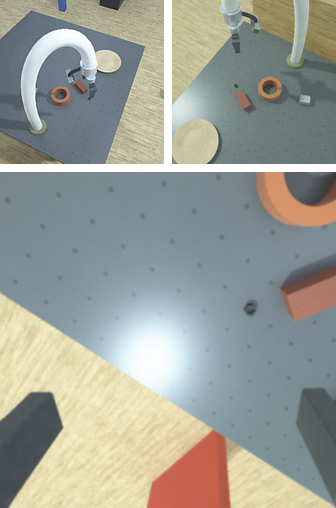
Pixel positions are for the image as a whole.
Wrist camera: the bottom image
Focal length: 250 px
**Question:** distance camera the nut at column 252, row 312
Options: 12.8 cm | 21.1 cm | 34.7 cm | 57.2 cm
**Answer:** 34.7 cm

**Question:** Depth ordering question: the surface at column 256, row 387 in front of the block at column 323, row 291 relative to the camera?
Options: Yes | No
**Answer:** No

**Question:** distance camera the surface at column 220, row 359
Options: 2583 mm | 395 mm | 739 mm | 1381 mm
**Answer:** 395 mm

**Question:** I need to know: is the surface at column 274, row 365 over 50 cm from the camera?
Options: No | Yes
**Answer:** No

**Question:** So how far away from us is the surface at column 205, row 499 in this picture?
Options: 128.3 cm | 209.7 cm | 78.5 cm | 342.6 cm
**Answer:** 128.3 cm

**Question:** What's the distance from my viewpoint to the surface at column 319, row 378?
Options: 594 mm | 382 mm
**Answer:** 382 mm

